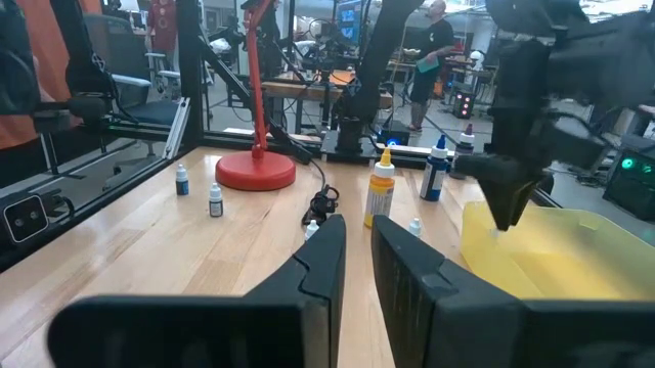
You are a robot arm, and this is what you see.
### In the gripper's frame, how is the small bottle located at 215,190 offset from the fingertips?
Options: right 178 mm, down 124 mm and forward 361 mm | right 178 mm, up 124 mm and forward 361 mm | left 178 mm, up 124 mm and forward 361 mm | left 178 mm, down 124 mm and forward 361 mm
left 178 mm, down 124 mm and forward 361 mm

